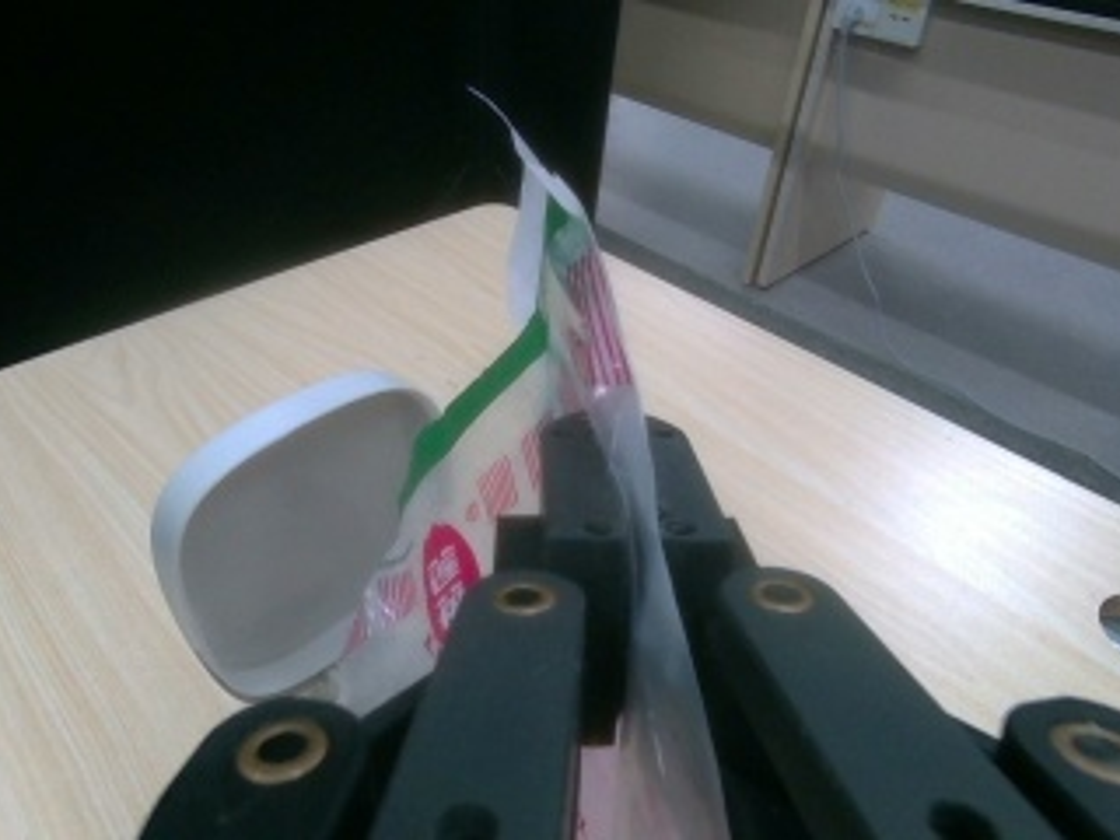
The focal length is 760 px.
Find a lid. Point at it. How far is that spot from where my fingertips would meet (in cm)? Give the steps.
Where the fingertips would meet: pixel (594, 464), depth ~ 11.2 cm
Lid: pixel (274, 512), depth ~ 16.8 cm
Ahead = object depth - fingertip depth = 16.8 - 11.2 = 5.6 cm
Right of the fingertips ~ -6.6 cm
Down from the fingertips ~ 1.4 cm
Distance = sqrt(ahead**2 + right**2 + down**2) = sqrt(5.6**2 + (-6.6)**2 + 1.4**2) = 8.8 cm
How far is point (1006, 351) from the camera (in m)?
1.759
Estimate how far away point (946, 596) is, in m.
0.359
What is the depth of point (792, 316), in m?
1.824
